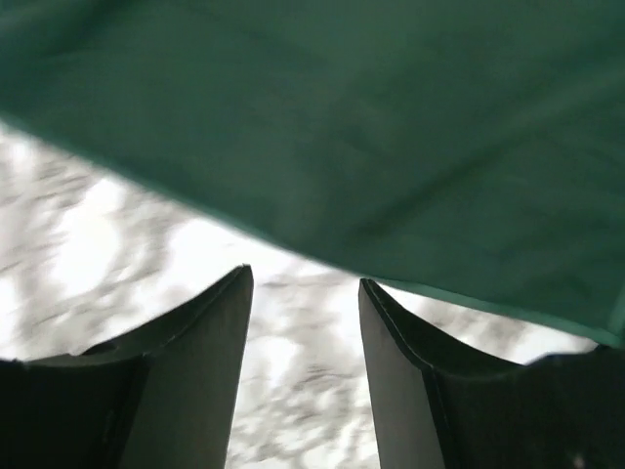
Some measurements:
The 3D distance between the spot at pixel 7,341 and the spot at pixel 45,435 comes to 0.358 m.
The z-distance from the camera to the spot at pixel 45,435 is 0.047 m.
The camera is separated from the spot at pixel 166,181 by 0.257 m.
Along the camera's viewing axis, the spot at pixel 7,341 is 0.318 m out.
